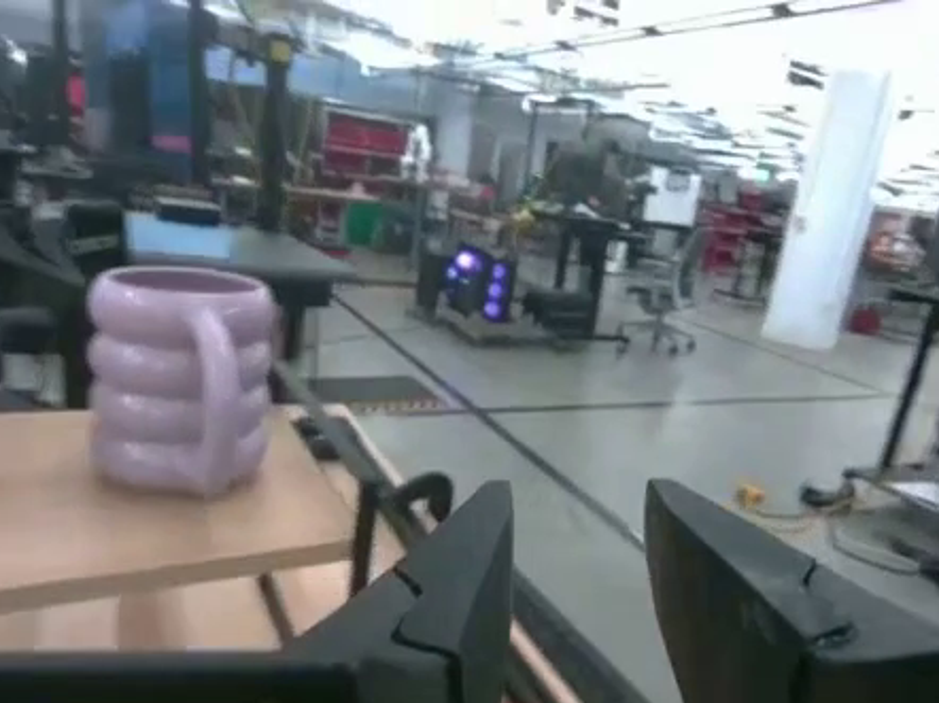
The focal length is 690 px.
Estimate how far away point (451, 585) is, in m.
0.070
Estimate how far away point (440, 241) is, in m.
4.949
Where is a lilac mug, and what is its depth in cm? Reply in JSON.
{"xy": [185, 319], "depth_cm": 32.2}
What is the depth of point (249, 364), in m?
0.342
